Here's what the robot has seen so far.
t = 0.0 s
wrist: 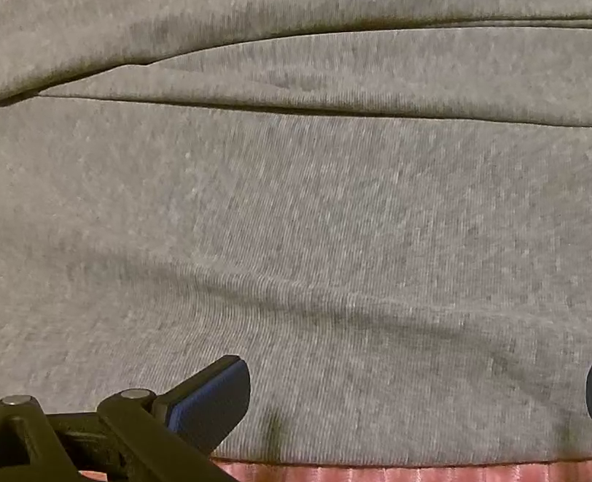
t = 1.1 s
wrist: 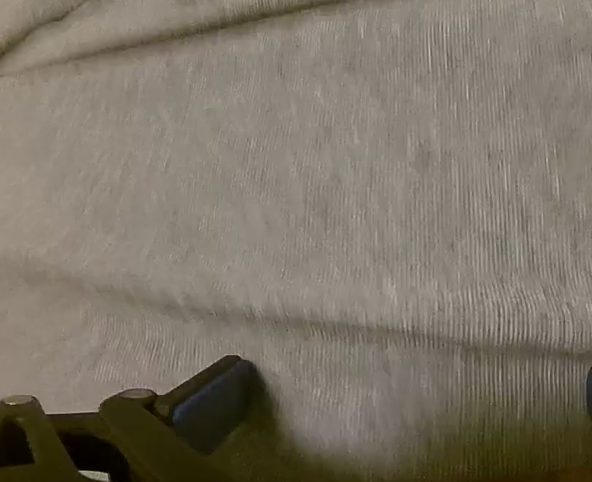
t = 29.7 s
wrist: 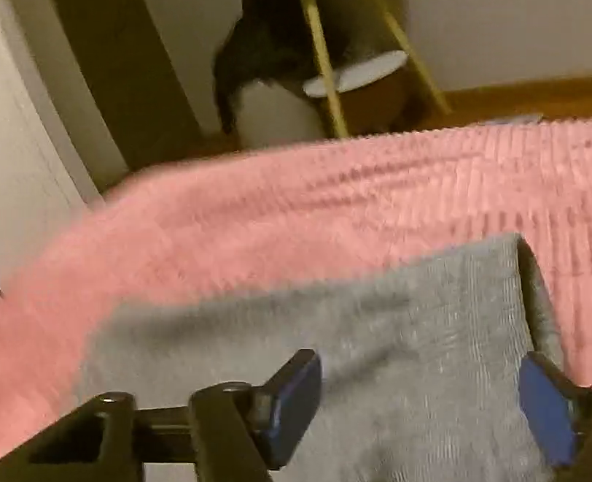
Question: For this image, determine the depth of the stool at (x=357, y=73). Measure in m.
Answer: 1.82 meters

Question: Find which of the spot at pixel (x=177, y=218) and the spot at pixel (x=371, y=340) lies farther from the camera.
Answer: the spot at pixel (x=177, y=218)

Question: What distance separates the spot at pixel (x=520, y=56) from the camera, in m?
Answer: 1.68 meters

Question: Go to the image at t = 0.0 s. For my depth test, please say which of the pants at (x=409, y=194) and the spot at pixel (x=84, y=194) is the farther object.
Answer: the spot at pixel (x=84, y=194)

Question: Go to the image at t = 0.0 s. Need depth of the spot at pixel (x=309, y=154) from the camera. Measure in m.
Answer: 0.26 meters

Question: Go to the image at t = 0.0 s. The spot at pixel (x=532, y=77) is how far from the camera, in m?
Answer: 0.26 meters

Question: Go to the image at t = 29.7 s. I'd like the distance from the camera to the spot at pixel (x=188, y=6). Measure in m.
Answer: 2.38 meters

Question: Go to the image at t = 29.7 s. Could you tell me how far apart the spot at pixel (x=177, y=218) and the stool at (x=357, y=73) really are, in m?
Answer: 1.34 meters

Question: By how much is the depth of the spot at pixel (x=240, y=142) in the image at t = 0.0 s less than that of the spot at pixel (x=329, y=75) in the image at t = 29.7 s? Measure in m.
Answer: 1.43 meters

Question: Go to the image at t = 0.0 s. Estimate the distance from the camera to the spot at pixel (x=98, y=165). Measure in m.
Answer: 0.29 meters

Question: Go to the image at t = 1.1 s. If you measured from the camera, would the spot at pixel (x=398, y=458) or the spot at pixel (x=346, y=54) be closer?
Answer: the spot at pixel (x=398, y=458)

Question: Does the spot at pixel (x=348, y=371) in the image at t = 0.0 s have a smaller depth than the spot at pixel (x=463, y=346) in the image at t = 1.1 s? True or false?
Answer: false

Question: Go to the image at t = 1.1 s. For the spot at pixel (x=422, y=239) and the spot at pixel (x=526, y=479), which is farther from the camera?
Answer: the spot at pixel (x=422, y=239)

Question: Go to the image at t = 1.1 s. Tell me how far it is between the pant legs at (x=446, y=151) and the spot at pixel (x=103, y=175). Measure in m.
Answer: 0.14 meters

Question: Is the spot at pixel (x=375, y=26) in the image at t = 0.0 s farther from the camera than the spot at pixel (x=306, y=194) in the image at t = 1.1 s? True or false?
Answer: true

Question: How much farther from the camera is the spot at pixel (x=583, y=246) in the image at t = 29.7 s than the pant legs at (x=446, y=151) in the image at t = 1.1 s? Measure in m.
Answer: 0.14 meters

